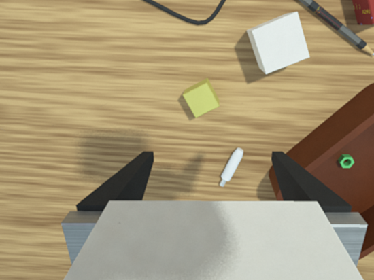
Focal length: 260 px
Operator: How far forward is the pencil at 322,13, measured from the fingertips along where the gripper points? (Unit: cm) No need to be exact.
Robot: Estimated 13 cm.
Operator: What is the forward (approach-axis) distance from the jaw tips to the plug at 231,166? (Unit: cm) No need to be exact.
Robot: 13 cm in the pointing direction.
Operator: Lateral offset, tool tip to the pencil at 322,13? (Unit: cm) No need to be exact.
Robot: 10 cm to the right, more or less.
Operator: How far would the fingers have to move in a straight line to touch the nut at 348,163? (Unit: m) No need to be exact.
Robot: Looks like 0.21 m.
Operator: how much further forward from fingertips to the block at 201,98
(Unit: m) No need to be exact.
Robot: Roughly 0.12 m.
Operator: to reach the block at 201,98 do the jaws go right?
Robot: No.
